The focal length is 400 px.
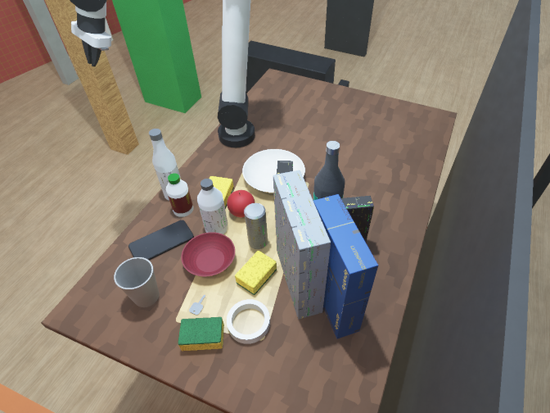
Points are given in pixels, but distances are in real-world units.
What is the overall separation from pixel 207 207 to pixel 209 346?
1.093 ft

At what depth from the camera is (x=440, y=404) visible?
1.811 feet

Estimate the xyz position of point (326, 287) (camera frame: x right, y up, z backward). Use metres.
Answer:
(0.115, -0.179, -0.887)

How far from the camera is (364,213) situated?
0.965 m

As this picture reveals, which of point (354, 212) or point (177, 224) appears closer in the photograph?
point (354, 212)

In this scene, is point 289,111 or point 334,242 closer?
point 334,242

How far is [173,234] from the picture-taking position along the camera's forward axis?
1.121 m

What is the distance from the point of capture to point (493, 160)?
735 millimetres

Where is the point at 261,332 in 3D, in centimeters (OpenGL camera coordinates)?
(-3.0, -28.2, -90.8)

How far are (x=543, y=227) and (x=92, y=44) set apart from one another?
220.0 centimetres

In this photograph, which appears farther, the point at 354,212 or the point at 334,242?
the point at 354,212

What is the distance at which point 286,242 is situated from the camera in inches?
34.73

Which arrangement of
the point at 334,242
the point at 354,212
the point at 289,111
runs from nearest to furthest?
the point at 334,242
the point at 354,212
the point at 289,111

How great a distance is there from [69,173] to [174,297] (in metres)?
1.770

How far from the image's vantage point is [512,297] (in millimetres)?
408

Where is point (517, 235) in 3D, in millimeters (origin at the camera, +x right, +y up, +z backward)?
(287, -35, -459)

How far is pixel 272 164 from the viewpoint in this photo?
51.03 inches

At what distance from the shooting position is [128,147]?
2509 millimetres

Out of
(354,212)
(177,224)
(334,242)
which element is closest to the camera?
(334,242)

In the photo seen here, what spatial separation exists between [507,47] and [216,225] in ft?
3.026

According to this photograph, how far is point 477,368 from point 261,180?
0.899 m

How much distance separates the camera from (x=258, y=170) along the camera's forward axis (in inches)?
50.37

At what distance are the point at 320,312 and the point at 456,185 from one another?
639 millimetres
